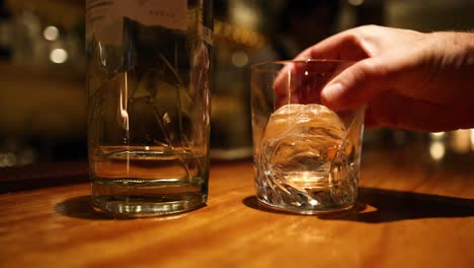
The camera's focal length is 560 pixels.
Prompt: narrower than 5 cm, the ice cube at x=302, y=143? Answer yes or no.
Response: no

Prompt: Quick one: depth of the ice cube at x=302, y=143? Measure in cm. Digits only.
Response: 40.7

